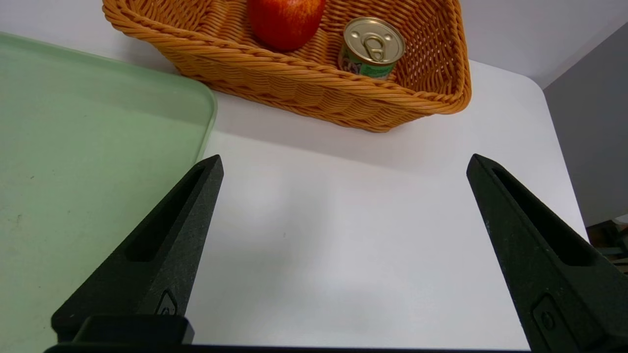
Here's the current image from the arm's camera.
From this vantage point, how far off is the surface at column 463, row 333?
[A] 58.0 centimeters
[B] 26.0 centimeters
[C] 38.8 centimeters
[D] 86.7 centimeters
B
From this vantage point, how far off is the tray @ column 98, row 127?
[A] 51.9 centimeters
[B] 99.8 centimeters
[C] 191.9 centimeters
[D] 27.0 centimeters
D
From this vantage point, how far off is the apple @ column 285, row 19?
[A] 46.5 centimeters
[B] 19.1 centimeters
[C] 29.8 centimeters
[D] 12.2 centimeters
C
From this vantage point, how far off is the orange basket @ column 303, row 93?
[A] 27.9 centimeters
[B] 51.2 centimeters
A
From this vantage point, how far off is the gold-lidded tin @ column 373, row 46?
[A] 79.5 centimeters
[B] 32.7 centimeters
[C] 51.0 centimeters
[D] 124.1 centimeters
B
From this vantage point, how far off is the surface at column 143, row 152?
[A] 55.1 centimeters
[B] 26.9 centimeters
B
